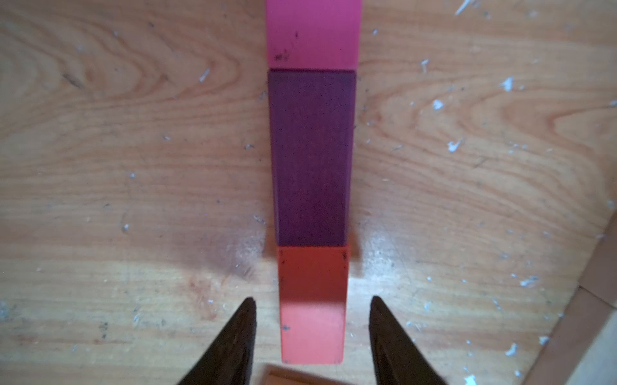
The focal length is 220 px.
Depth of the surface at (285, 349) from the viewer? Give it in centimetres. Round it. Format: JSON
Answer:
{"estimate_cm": 10}
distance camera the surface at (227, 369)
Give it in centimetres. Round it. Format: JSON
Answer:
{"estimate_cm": 7}
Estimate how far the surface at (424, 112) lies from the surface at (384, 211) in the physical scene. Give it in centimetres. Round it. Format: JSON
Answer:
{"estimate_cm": 4}
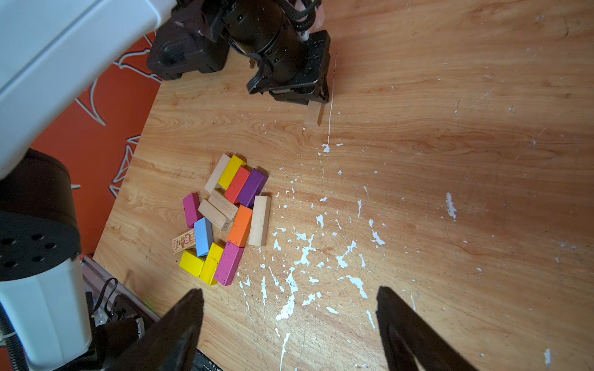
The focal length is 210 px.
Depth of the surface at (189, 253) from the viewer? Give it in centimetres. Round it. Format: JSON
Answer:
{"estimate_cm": 38}
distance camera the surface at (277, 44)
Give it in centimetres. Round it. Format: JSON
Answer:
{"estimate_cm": 22}
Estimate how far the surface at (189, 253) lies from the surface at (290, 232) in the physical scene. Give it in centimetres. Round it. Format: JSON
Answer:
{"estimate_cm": 20}
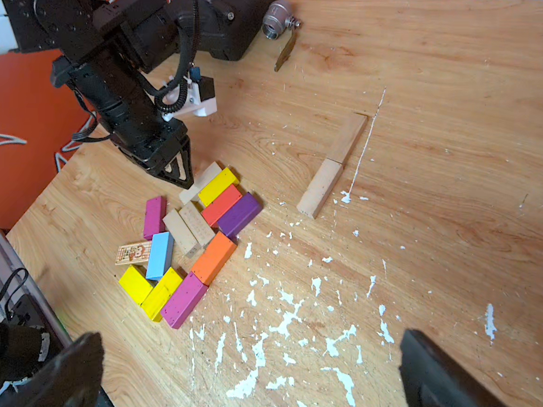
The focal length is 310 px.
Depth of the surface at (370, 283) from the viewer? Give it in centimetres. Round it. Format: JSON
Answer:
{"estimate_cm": 35}
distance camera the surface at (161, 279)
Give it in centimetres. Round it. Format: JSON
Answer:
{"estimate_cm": 43}
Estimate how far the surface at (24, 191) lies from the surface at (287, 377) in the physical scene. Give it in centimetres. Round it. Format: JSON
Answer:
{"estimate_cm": 63}
